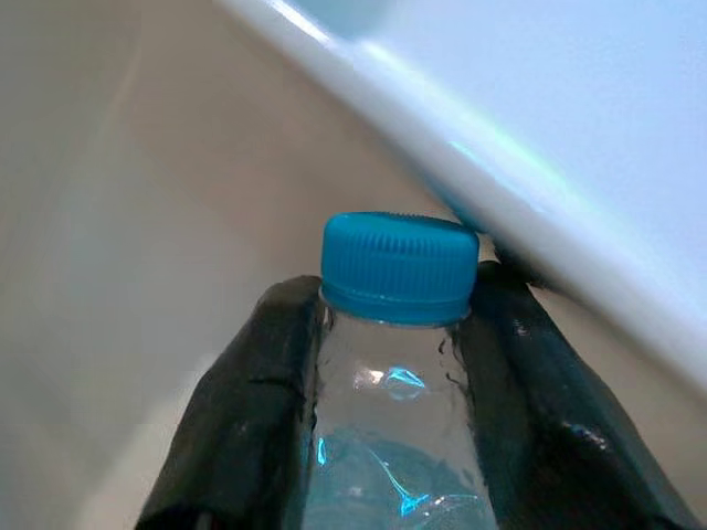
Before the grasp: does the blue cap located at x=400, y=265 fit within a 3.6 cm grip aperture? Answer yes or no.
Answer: yes
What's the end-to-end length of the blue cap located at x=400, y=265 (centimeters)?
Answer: 2.7
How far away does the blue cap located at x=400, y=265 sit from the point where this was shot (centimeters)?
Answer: 7.2
